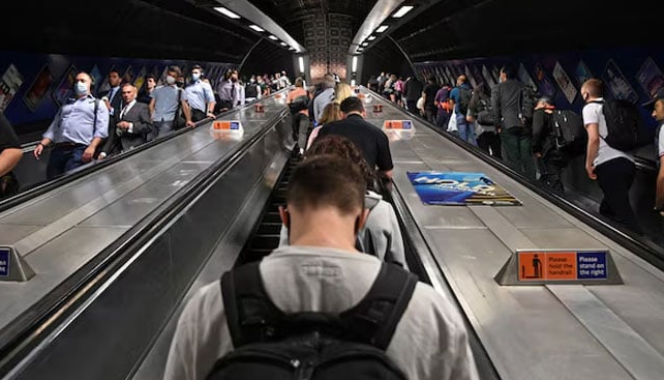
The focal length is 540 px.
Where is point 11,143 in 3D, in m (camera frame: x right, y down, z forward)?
(-2.41, -0.35, 4.03)

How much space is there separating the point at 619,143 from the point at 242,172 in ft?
12.8

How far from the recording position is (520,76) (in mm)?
11393

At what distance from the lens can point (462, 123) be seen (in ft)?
35.4

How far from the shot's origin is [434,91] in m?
14.7

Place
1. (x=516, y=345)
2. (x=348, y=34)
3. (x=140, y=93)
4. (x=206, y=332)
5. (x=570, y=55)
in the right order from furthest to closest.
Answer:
(x=348, y=34), (x=140, y=93), (x=570, y=55), (x=516, y=345), (x=206, y=332)

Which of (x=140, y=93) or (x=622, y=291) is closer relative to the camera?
(x=622, y=291)

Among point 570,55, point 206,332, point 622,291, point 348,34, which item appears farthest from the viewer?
point 348,34

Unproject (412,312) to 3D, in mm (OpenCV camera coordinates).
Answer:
(164, 250, 1102)

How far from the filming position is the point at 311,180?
1.28 meters

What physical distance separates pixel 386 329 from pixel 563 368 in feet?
3.61

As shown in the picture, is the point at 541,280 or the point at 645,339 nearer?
the point at 645,339

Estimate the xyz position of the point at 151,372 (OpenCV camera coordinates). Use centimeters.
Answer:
(-91, 91, 270)

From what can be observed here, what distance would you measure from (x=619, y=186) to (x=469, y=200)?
1874 mm

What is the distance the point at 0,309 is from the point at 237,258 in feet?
8.20

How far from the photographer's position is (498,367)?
1.87 meters

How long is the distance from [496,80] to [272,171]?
7183 millimetres

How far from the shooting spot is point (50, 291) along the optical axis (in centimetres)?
243

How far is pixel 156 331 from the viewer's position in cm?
319

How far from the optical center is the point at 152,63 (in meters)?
14.3

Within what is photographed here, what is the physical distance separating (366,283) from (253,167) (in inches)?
235

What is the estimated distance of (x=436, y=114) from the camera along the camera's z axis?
576 inches

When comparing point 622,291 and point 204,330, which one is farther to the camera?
point 622,291
